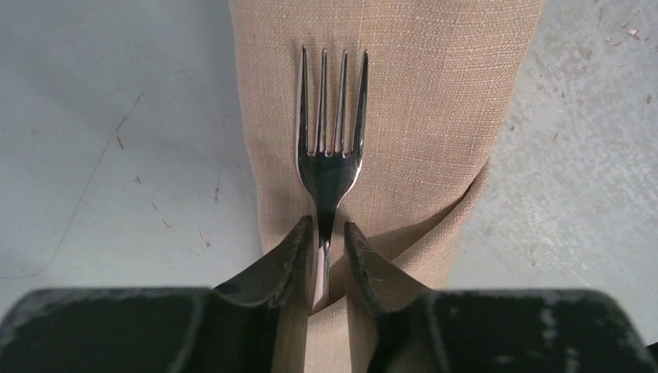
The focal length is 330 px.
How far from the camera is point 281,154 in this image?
0.426ft

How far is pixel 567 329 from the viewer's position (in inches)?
1.25

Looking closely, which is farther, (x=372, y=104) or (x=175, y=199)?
(x=175, y=199)

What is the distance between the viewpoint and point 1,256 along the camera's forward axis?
0.612 ft

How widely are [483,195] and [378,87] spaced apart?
0.082 m

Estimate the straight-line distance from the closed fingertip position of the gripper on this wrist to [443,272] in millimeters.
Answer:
61

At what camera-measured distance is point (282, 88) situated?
0.370 ft

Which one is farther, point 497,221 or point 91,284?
point 91,284

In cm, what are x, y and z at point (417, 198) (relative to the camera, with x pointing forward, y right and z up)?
(13.5, 3.5, -0.4)

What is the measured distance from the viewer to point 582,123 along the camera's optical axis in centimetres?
14.0

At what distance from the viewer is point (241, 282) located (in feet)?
0.260

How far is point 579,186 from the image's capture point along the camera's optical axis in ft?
0.509

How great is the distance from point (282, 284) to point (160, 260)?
138mm

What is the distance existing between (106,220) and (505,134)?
0.651ft

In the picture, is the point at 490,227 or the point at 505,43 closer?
the point at 505,43

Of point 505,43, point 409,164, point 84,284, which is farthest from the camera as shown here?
point 84,284

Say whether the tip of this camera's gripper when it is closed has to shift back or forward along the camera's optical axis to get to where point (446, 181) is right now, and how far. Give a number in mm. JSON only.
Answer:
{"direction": "back", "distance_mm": 19}

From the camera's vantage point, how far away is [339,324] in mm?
164

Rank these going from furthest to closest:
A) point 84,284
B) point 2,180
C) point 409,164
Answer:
point 84,284
point 2,180
point 409,164

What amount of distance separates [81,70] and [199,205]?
0.244 feet

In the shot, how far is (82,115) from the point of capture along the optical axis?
14.4 centimetres

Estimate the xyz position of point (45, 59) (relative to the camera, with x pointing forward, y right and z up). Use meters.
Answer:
(0.133, -0.115, 0.052)

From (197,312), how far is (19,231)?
212mm

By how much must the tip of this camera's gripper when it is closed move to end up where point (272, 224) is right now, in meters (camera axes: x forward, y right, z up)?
(0.001, -0.025, 0.001)

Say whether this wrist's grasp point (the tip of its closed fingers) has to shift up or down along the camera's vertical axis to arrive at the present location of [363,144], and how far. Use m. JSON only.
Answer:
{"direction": "up", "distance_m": 0.034}

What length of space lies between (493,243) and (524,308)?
0.510 ft

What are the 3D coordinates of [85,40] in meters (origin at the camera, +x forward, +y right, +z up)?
(0.129, -0.096, 0.058)
